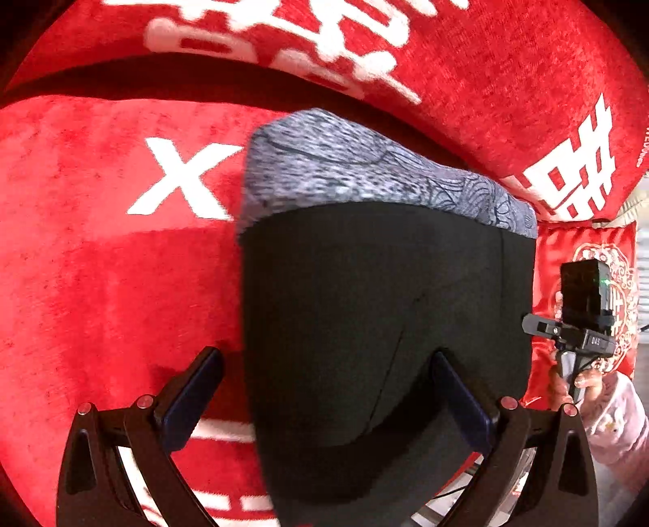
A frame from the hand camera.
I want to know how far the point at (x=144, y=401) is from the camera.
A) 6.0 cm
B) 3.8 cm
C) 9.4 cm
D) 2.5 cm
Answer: A
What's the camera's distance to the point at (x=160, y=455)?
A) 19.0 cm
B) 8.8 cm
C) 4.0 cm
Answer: C
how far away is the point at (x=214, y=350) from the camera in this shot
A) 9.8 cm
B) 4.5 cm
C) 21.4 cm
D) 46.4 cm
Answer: A
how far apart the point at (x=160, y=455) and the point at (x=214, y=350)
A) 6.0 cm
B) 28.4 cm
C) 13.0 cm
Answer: A
